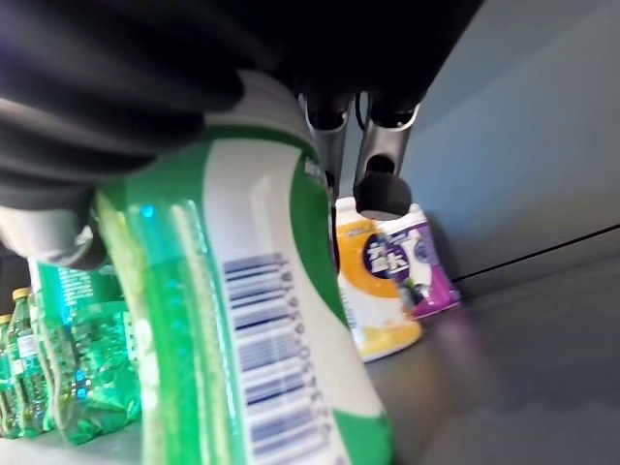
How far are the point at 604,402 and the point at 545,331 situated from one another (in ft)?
0.22

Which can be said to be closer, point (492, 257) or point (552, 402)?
point (552, 402)

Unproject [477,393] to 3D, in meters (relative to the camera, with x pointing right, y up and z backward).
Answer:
(0.051, -0.041, -0.086)

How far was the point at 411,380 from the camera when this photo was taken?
0.12 meters

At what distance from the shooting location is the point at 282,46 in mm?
61

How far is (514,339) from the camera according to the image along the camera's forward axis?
0.407 feet

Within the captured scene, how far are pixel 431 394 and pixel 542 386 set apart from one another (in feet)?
0.10

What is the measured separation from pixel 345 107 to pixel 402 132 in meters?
0.02

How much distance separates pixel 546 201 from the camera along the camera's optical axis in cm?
28.1

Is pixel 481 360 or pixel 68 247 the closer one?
pixel 68 247

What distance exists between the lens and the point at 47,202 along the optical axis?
0.206 ft

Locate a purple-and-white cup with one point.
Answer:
(421, 266)

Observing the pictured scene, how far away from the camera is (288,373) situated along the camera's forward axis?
0.181 feet

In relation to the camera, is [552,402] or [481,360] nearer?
[552,402]

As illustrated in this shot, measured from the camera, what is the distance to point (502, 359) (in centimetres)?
10.7

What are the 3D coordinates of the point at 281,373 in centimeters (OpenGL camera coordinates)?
(-0.2, -2.3, -5.5)

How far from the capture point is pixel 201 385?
53mm
